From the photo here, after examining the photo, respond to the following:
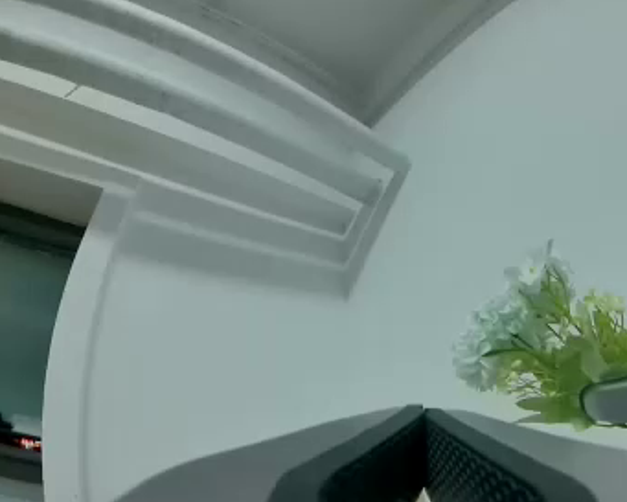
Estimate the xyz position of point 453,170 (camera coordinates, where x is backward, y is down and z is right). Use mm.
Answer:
(-891, -305, 477)

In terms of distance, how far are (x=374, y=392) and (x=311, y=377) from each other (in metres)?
0.250

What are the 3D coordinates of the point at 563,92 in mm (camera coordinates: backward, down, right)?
(-542, -512, 679)

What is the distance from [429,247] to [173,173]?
1.074m

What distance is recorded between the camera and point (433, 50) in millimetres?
1395

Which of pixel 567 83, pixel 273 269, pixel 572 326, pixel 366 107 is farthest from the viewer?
pixel 366 107

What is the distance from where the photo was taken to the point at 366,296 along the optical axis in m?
1.159

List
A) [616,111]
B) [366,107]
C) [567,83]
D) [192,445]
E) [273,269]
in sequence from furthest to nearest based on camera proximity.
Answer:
[366,107], [273,269], [192,445], [567,83], [616,111]

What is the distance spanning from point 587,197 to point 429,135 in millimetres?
752

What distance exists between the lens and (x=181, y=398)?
0.832 meters

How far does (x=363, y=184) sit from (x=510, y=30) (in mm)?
943

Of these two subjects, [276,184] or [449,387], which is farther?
[276,184]

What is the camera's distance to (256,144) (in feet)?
3.586

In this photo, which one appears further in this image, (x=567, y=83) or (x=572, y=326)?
(x=567, y=83)

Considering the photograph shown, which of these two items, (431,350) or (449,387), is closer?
(449,387)

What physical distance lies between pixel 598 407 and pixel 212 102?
3.944 feet

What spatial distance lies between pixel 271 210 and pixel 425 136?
768mm

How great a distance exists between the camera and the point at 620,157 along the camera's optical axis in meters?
0.369

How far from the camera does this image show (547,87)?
0.599 meters

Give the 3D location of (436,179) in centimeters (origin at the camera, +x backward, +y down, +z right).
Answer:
(-95.9, -28.2, 44.3)

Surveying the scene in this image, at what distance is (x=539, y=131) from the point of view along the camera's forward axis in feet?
1.964

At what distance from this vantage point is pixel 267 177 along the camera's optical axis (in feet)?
4.177

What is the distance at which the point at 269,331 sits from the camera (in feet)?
3.527
